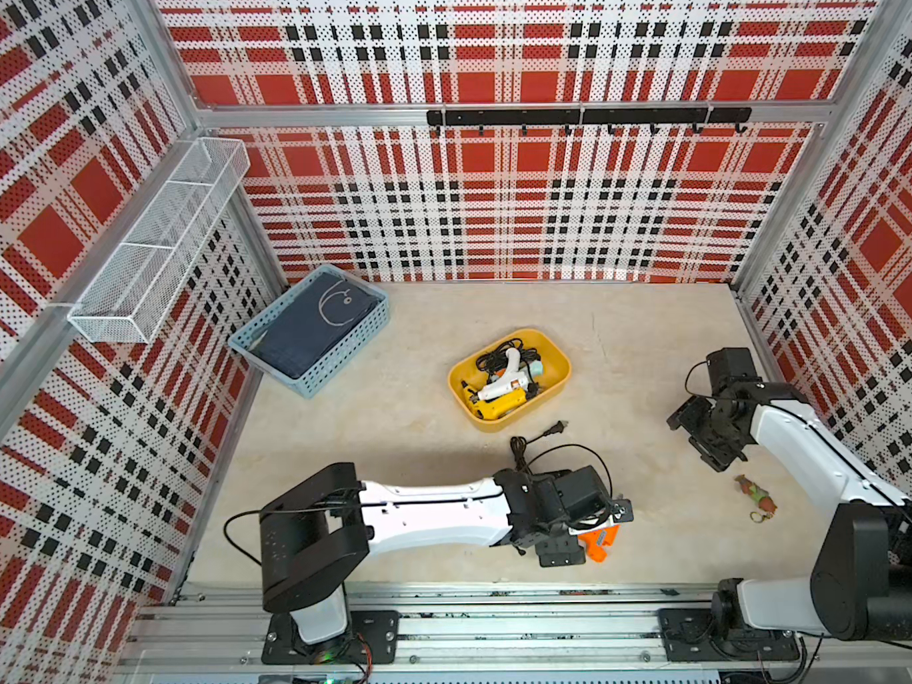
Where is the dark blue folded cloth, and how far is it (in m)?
(331, 305), 1.093 m
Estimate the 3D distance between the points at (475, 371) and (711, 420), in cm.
47.8
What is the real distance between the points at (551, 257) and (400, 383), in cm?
50.1
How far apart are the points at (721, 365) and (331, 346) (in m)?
0.731
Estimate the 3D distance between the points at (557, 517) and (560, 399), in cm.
44.1
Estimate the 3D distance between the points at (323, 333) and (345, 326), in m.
0.062
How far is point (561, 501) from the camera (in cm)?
61.1
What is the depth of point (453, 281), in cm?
130.3
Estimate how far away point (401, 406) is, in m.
1.029
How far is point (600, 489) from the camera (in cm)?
60.6
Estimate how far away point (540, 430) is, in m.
0.975
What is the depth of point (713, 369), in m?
0.742
